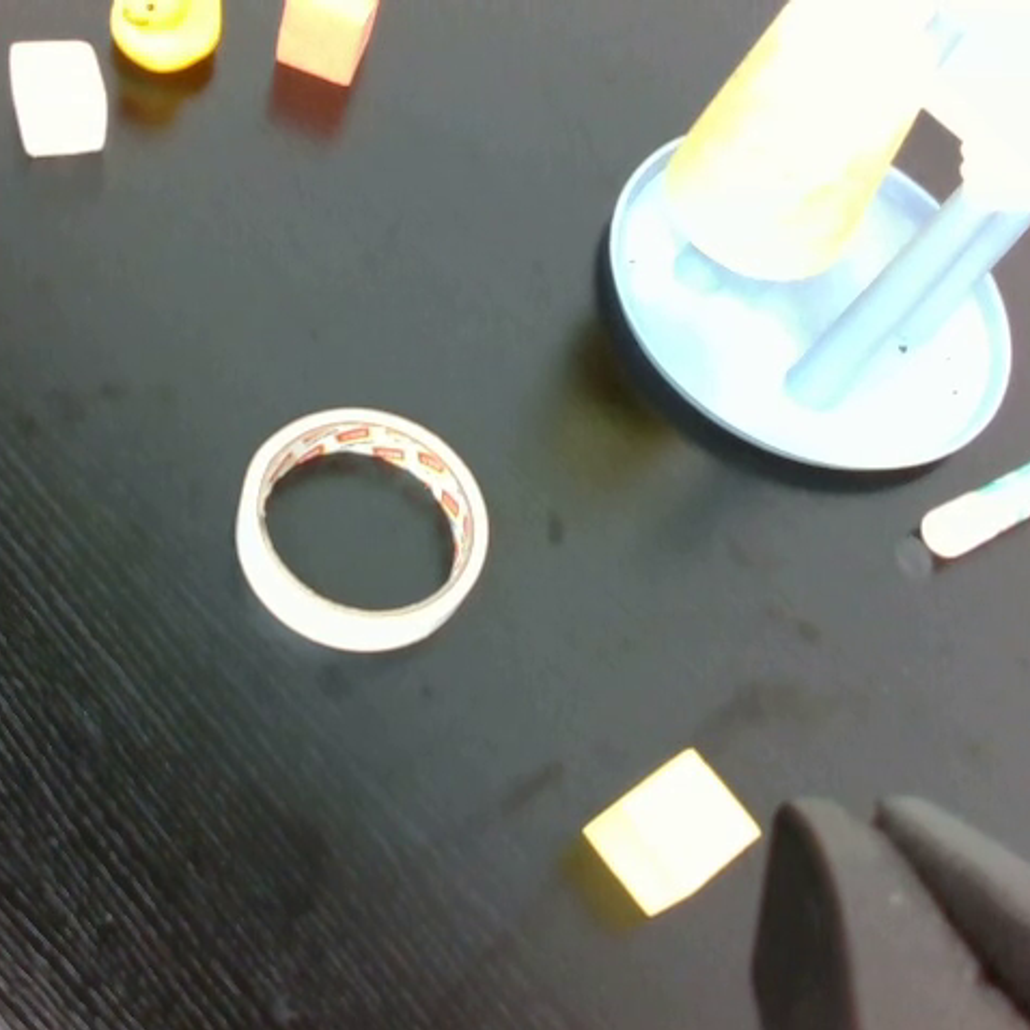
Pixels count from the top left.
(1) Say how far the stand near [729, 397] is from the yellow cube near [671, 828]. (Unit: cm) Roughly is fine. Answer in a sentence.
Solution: In the real scene, the stand near [729, 397] and the yellow cube near [671, 828] are separated by 22 centimeters, point to point.
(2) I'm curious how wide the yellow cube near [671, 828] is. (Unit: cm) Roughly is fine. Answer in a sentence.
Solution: The breadth of the yellow cube near [671, 828] is about 5 centimeters.
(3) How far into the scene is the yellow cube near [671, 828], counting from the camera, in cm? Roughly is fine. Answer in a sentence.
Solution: The estimated depth of the yellow cube near [671, 828] from the camera is 42 centimeters.
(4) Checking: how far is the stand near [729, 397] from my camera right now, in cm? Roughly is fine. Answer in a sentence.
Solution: The range from the camera to the stand near [729, 397] is 56 centimeters.
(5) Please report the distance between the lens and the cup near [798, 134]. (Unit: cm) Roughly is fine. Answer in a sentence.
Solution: The camera sees the cup near [798, 134] at a depth of 47 centimeters.
